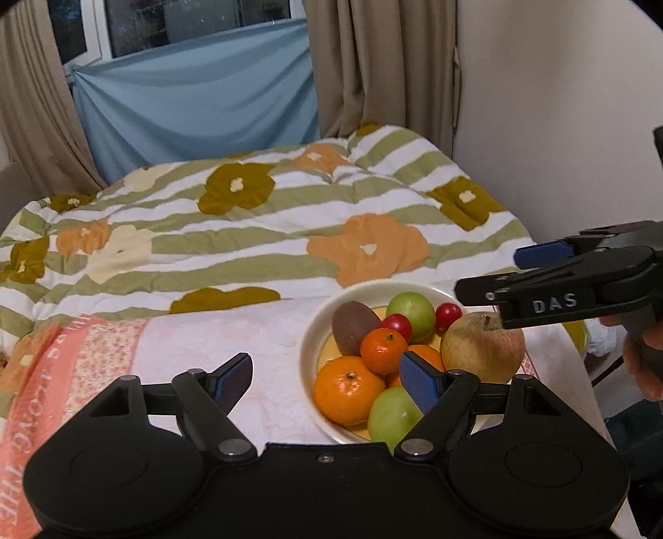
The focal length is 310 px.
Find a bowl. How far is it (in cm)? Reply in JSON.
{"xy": [373, 294], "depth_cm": 33.8}
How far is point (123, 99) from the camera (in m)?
0.991
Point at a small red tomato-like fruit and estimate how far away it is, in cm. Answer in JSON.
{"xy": [397, 322], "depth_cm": 26.7}
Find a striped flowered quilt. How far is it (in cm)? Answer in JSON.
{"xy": [321, 217], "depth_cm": 77.2}
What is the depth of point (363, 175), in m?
0.862
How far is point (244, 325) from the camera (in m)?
0.349
